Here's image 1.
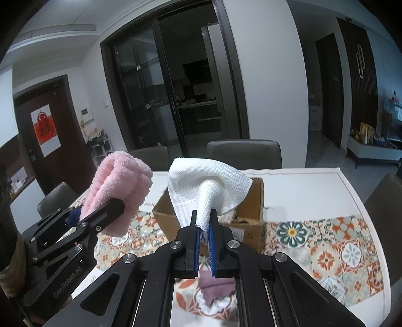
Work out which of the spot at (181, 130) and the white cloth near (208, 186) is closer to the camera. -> white cloth near (208, 186)
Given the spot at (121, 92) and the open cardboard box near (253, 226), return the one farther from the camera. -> spot at (121, 92)
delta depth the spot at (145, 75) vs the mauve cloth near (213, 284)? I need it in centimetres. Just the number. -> 114
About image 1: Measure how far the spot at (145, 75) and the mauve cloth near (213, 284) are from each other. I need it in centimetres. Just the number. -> 188
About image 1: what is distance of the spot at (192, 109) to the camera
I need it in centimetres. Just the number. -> 329
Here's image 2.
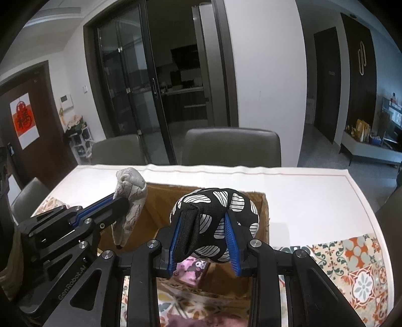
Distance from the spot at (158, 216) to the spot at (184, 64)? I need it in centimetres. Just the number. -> 344
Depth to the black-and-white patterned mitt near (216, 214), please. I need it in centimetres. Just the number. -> 11
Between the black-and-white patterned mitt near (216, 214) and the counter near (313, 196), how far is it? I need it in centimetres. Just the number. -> 40
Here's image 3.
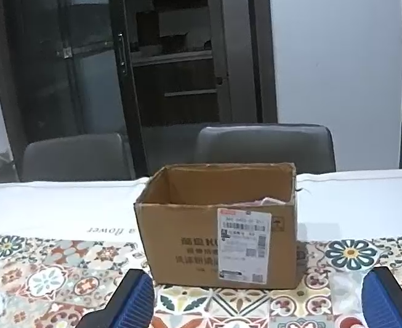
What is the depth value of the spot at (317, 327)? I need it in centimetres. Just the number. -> 46
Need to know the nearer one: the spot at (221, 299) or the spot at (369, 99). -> spot at (221, 299)
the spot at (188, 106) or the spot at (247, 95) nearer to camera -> spot at (247, 95)
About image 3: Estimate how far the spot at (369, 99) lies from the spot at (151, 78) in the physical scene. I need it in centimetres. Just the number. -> 258
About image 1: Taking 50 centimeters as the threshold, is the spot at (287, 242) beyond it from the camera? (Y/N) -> N
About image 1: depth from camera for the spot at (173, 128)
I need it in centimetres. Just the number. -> 171
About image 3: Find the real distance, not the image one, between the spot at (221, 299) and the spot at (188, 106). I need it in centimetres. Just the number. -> 330
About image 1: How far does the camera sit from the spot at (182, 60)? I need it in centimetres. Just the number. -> 281
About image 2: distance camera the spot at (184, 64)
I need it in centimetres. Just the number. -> 273
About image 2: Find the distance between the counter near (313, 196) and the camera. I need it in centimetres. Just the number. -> 36
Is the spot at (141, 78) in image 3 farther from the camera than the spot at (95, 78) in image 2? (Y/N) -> Y
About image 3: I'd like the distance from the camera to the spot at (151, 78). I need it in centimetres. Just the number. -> 375
